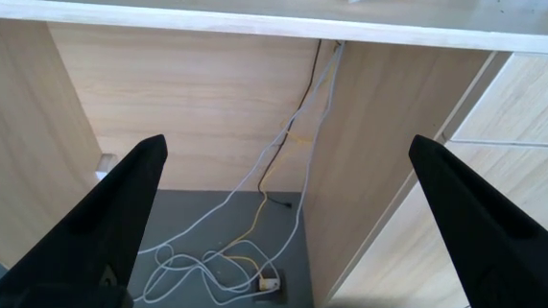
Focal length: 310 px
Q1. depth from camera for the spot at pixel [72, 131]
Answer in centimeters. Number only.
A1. 90.2

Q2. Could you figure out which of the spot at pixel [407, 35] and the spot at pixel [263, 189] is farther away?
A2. spot at pixel [263, 189]

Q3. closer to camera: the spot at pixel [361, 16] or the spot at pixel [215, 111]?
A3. spot at pixel [361, 16]

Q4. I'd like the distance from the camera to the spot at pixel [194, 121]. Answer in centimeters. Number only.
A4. 101.9

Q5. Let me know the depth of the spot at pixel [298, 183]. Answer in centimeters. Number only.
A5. 126.9

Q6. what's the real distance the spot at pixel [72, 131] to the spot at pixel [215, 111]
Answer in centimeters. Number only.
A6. 40.5

